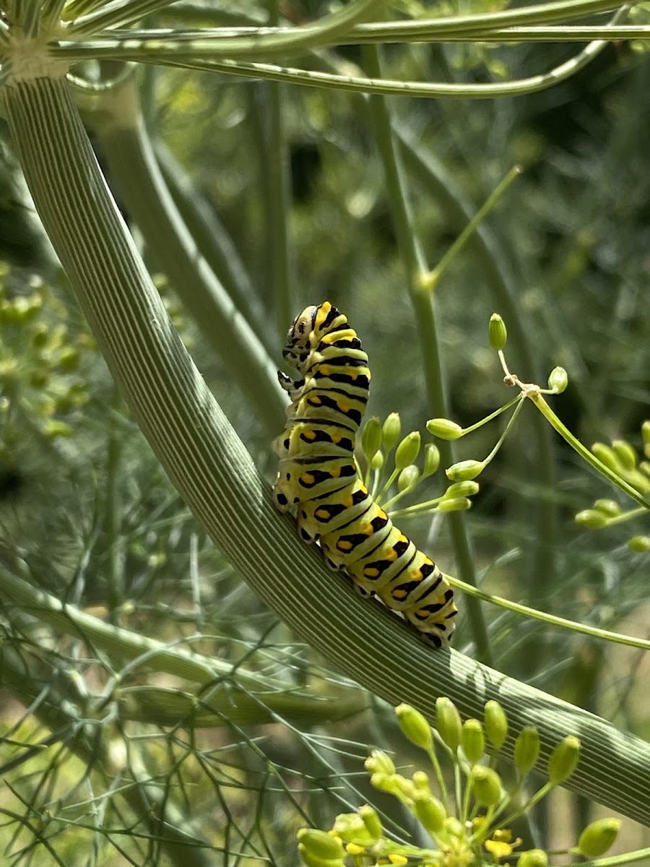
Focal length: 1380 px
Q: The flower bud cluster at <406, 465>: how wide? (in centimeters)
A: About 1.5 cm.
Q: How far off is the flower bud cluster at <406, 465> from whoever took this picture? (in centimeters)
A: Close to 16.9 cm.
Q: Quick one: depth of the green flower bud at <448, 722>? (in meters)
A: It's 0.138 m away.
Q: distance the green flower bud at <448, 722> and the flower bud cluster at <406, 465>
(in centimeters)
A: ~4.0 cm
